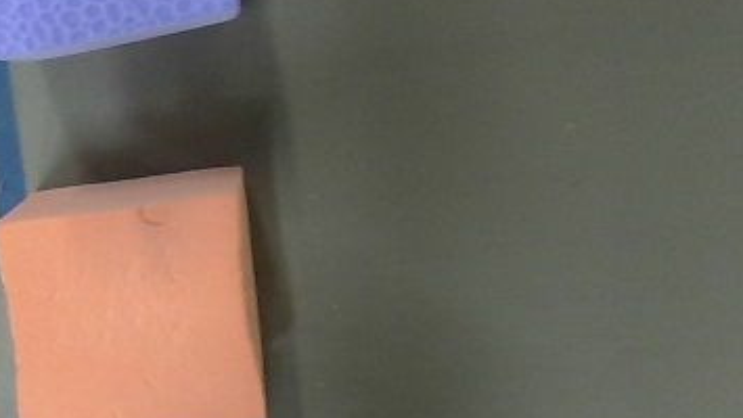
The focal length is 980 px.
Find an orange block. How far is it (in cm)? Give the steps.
Position in the image: (128, 274)
Opposite edges: (12, 327), (255, 296)
Size in the image = √((255 - 12)² + (327 - 296)²) = 245 px
True size ≈ 5.9 cm
Distance = focal length · true size / size in the image = 980 · 5.9 / 245 = 23.6 cm
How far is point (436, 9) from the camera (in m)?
0.281
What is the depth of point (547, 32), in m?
0.283
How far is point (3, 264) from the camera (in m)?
0.235
